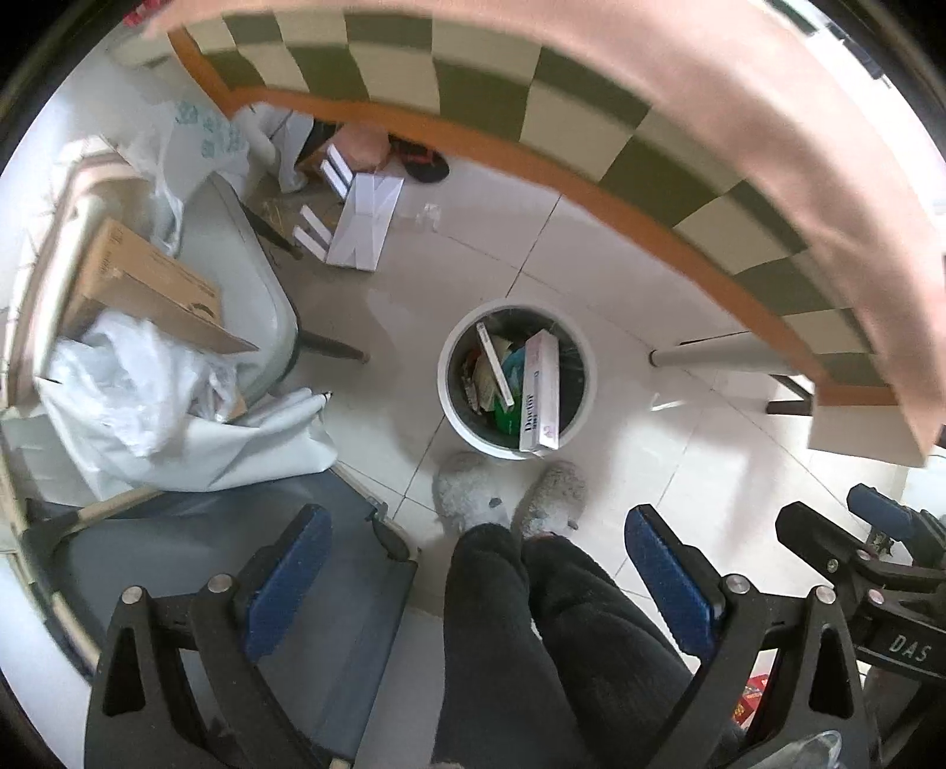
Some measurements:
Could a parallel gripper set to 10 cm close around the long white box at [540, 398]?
Yes
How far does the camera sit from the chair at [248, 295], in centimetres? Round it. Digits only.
37
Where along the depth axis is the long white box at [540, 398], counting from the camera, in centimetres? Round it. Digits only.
54
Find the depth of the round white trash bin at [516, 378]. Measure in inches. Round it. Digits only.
24
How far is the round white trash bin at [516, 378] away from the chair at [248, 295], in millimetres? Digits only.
434
